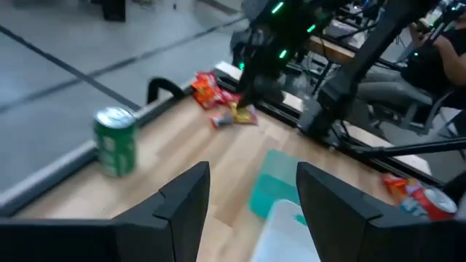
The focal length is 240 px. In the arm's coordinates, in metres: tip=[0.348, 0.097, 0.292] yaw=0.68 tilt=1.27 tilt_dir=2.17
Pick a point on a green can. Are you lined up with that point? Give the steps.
Green can: at (115, 128)
Spot straight below the gripper: below the image
Offset right in the image ≈ -0.149 m
Offset up in the image ≈ 0.201 m
Image right, in the arm's axes = (cos(yaw), sin(yaw)) = (cos(0.68), sin(0.68)) = (0.778, 0.629)
Image up, in the arm's axes = (-sin(yaw), cos(yaw)) = (-0.629, 0.778)
Move = offset right · image right + offset up · image up = -0.149 · (0.778, 0.629) + 0.201 · (-0.629, 0.778) = (-0.242, 0.063) m
Target = tip + move = (0.348, 0.097) + (-0.242, 0.063) = (0.106, 0.160) m
Distance to move = √((-0.242)² + 0.063²) = 0.250 m
Lined up (within 0.02 m)? 0.250 ≥ 0.02, so no
